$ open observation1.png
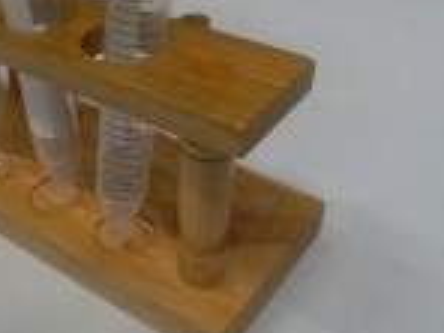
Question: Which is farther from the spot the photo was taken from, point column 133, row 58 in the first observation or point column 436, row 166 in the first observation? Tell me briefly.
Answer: Point column 436, row 166 in the first observation is further.

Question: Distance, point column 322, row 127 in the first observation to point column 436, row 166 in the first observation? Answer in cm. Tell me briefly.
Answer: Roughly 4.6 cm.

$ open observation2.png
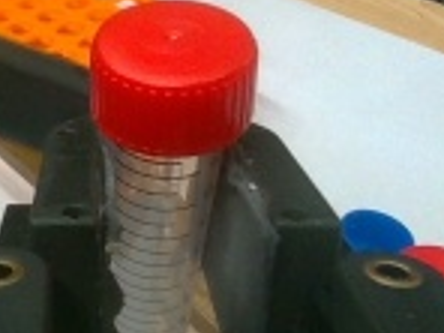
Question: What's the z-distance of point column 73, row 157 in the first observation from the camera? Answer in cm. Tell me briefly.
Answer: The depth is 21.2 cm.

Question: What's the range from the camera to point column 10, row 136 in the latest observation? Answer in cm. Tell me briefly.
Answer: Maybe 15.9 cm.

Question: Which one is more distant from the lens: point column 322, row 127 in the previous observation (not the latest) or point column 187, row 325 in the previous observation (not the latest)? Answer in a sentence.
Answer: Point column 322, row 127 in the previous observation (not the latest), it's more distant.

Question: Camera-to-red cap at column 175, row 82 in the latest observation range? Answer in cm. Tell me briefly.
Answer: Depth: 6.7 cm.

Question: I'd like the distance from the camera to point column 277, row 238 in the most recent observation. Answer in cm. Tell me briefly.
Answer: About 7.3 cm.

